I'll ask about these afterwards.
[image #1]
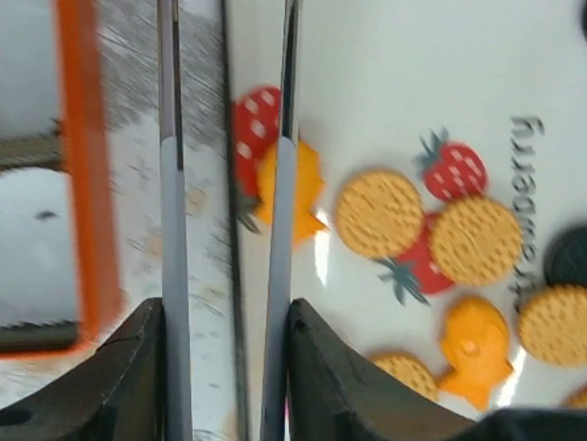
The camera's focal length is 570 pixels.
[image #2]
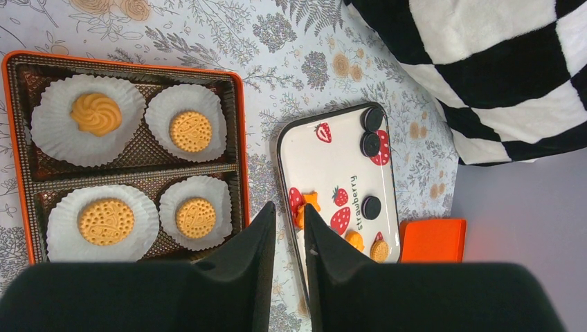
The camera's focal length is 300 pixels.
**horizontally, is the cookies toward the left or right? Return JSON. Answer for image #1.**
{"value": "right"}

